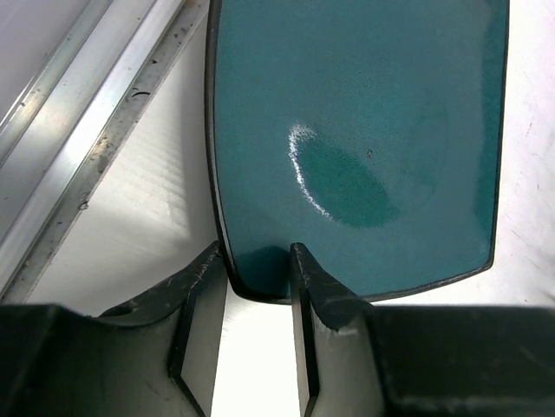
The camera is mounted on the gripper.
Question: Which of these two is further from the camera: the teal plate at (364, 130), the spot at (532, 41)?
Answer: The spot at (532, 41)

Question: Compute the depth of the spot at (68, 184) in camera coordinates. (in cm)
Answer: 13.3 cm

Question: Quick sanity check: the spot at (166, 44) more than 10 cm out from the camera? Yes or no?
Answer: Yes

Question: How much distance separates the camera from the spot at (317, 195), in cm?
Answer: 15.9 cm

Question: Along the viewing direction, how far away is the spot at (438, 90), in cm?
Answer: 18.7 cm

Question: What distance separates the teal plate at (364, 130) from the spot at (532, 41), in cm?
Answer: 18.8 cm

